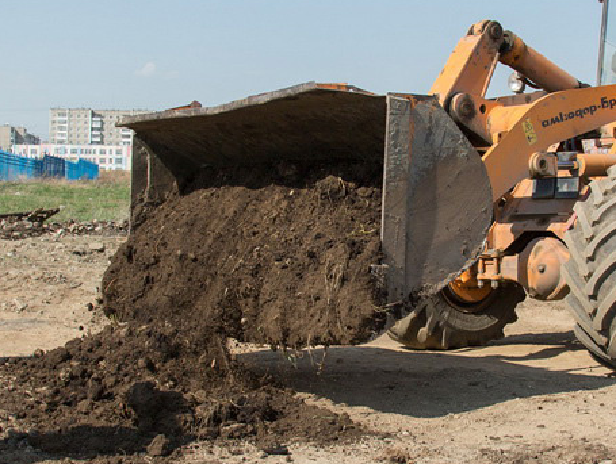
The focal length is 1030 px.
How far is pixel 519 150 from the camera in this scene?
644 centimetres

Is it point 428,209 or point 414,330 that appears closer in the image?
point 428,209

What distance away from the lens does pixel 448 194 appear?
5.48 m

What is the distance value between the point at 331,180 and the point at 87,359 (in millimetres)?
1712

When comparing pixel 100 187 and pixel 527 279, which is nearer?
pixel 527 279

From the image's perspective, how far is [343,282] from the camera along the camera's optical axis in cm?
525

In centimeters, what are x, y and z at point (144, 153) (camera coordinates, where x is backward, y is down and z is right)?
(-697, -53, -111)

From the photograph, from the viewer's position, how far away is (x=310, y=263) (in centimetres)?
547

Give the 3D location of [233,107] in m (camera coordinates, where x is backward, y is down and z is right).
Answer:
(-5.89, -0.72, -0.43)

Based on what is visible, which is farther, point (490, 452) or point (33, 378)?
point (33, 378)

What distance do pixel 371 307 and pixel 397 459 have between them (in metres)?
0.80

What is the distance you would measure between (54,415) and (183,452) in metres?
0.79

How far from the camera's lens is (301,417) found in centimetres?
528

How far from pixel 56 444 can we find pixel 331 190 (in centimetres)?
206

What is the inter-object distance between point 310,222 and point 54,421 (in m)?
1.73

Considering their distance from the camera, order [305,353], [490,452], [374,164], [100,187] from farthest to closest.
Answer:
[100,187] → [305,353] → [374,164] → [490,452]

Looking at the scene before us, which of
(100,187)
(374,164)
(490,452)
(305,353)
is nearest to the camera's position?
(490,452)

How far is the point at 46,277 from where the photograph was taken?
34.2 feet

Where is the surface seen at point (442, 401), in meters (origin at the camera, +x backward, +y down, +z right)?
(-6.00, 0.99, 0.78)

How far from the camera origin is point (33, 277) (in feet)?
34.2

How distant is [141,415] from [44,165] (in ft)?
167

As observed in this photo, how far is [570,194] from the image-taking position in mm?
6884

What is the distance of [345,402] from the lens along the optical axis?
5913mm
